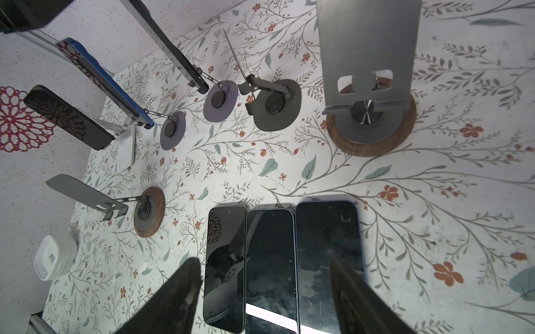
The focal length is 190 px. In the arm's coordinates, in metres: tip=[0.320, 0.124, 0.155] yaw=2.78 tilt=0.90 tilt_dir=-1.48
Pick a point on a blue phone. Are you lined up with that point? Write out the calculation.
Blue phone: pixel (107, 84)
Spot straight below the gripper: (325, 249)
Gap right in the picture ~ -0.282 m
Gap up in the picture ~ 0.217 m
Picture right, in the arm's axes = (cos(yaw), sin(yaw)) = (cos(2.78), sin(2.78)) = (-0.935, 0.354)
Picture up, in the arm's axes = (-sin(yaw), cos(yaw)) = (-0.354, -0.935)
Move = gap right * picture right + gap up * picture up = -0.282 * (-0.935, 0.354) + 0.217 * (-0.354, -0.935) = (0.187, -0.303) m
Target = tip + move = (0.320, 0.124) + (0.187, -0.303) = (0.507, -0.179) m
Distance to move = sqrt(0.187**2 + (-0.303)**2) = 0.356 m
Lined up (within 0.02 m)? 0.356 >= 0.02, so no
